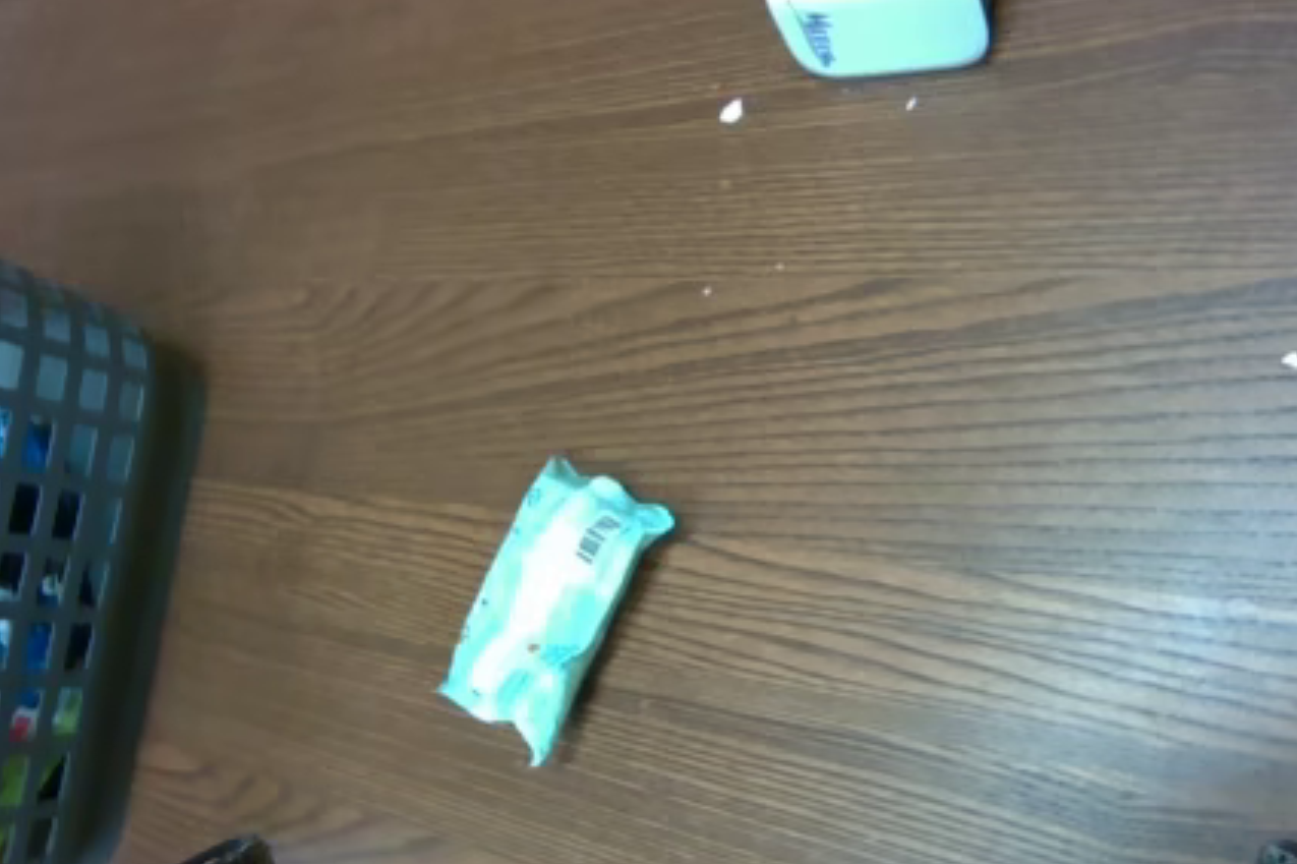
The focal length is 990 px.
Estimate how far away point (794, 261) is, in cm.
44.9
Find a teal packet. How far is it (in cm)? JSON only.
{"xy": [587, 529], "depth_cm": 43.9}
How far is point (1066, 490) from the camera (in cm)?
38.1
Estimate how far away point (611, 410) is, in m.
0.481
